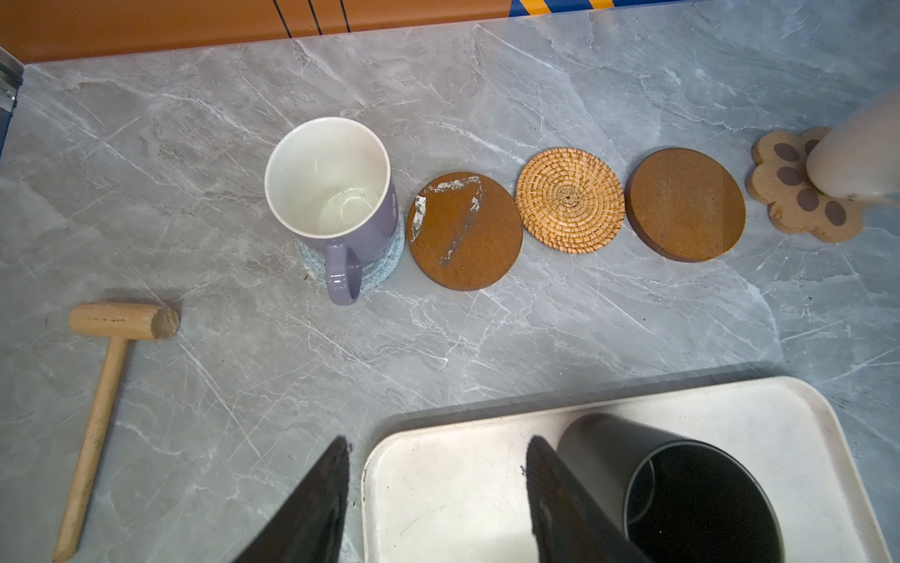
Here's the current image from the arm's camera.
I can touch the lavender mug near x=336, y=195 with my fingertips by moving 10 centimeters to the left, 2 centimeters up and 24 centimeters forward.
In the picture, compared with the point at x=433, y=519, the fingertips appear higher.
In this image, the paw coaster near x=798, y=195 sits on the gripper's right.
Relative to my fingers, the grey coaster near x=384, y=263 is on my left.
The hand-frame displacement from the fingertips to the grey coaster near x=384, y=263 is 5 centimeters to the left, 3 centimeters down and 20 centimeters forward.
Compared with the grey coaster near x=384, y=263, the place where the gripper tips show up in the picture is lower.
